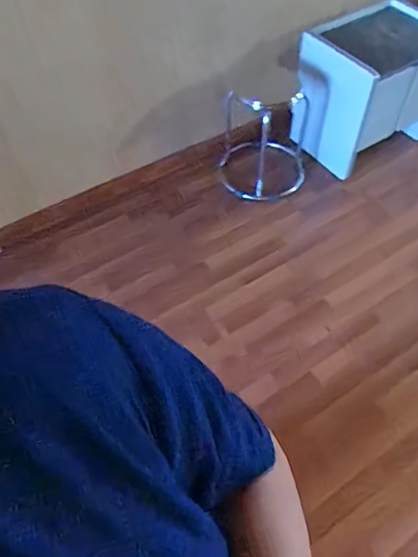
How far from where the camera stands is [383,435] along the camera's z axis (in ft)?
4.34

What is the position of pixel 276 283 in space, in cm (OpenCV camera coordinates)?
(24.9, 2.0, 169.6)

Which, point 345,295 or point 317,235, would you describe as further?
point 317,235

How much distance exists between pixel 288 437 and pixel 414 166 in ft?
4.24

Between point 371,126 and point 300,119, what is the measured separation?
29.1 centimetres

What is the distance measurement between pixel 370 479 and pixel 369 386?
0.946 feet

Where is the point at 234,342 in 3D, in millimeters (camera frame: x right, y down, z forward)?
(88, 222, 1579)

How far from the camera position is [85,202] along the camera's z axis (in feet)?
6.03

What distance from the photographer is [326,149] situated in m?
1.92

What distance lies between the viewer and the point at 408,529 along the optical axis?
1.21 m

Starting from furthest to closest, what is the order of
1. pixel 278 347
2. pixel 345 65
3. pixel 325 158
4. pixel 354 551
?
1. pixel 325 158
2. pixel 345 65
3. pixel 278 347
4. pixel 354 551

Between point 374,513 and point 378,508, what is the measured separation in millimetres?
18

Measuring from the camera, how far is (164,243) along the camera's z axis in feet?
5.92

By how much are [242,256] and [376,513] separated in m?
0.96

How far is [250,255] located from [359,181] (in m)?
0.61

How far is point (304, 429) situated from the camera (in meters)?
1.40

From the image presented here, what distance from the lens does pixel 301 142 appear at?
1953 millimetres

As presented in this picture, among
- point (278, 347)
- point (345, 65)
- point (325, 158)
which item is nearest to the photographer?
point (278, 347)

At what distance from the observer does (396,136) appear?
2033 millimetres

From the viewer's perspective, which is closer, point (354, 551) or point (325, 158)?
point (354, 551)

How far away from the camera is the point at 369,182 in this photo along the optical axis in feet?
6.35

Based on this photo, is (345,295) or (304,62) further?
(304,62)

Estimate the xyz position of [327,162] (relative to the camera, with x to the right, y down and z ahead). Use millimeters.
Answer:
(509, -496, 1963)
